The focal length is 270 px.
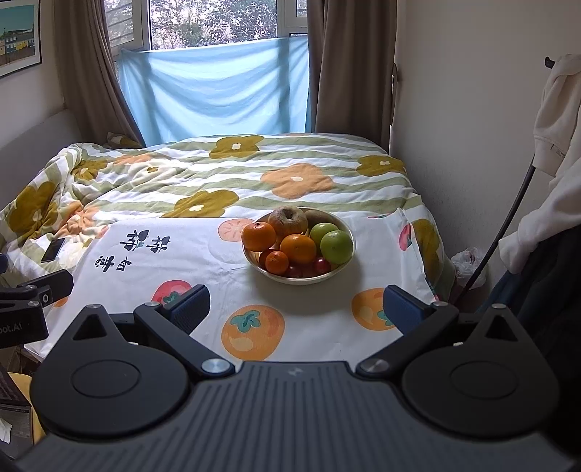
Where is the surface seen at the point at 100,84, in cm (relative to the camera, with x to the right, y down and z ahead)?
(-129.1, -93.0, 128.7)

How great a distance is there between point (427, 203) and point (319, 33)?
1.108 meters

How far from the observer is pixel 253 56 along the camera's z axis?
1.455 metres

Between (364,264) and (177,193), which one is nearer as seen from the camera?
(364,264)

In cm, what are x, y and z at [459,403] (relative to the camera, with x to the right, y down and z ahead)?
(3.4, 3.7, 3.8)

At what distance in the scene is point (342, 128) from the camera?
160.1 centimetres

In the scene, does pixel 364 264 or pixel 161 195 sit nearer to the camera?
pixel 364 264

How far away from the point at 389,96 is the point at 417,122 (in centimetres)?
30.6

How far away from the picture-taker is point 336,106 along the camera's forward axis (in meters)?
1.516

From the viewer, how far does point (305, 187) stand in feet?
3.418

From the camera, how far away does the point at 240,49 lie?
141.6 centimetres

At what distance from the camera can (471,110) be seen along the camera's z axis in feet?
2.581

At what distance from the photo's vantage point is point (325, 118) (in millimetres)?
1569

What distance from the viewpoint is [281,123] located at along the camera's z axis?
1.732 meters

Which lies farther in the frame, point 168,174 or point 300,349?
point 168,174

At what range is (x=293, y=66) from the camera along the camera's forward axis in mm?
1510

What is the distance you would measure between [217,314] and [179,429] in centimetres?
38.1

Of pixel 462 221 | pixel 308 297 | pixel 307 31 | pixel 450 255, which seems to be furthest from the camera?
pixel 307 31

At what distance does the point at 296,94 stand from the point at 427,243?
1311 mm

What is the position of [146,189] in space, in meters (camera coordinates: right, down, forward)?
(-0.651, -0.148, 1.072)

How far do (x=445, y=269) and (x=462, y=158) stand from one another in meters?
0.455

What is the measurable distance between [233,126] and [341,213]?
1.157 meters

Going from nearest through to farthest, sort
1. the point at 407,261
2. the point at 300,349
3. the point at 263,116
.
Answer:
the point at 300,349 < the point at 407,261 < the point at 263,116
